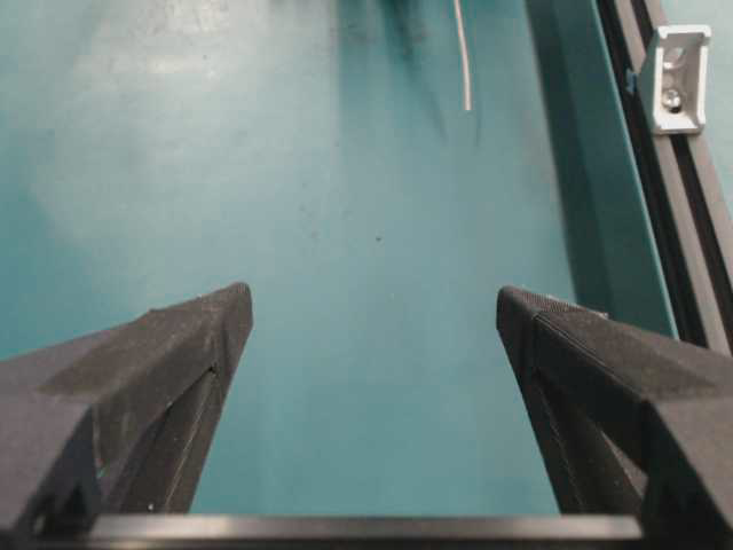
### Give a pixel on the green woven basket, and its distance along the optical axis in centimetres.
no green woven basket visible

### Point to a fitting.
(678, 79)

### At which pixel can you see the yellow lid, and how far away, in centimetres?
yellow lid not found

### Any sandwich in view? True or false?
false

